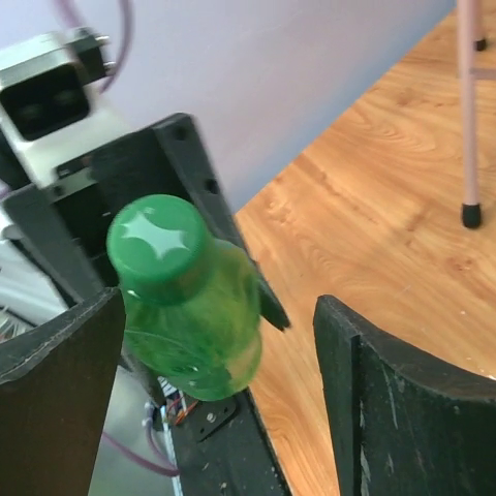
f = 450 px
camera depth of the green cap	5 inches
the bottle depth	5 inches
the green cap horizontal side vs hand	Left
